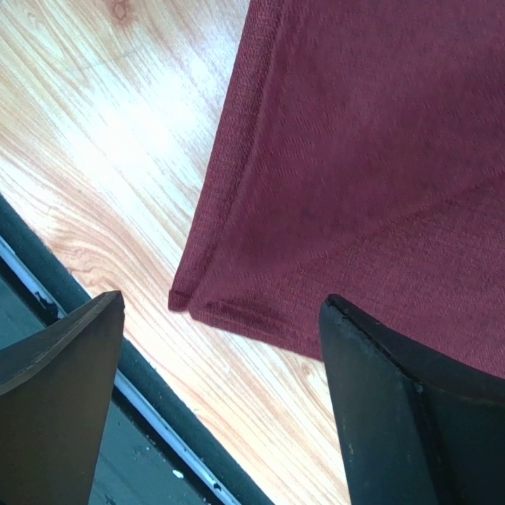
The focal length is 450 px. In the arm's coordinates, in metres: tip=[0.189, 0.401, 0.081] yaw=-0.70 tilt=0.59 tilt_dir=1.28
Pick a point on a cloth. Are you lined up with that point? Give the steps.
Cloth: at (439, 183)
Going straight down, the gripper lands at: (255, 243)
Error right in the picture ≈ 0.074 m
Error up in the picture ≈ 0.031 m
Picture right, in the arm's axes = (cos(yaw), sin(yaw)) = (cos(-0.70), sin(-0.70)) = (0.765, -0.644)
Picture up, in the arm's axes = (-sin(yaw), cos(yaw)) = (0.644, 0.765)
Move = error right · picture right + error up · picture up = 0.074 · (0.765, -0.644) + 0.031 · (0.644, 0.765) = (0.077, -0.024) m
Goal = tip + move = (0.189, 0.401) + (0.077, -0.024) = (0.266, 0.377) m
Length of the move = √(0.077² + (-0.024)²) = 0.081 m
Lined up (within 0.02 m)? 0.081 ≥ 0.02, so no
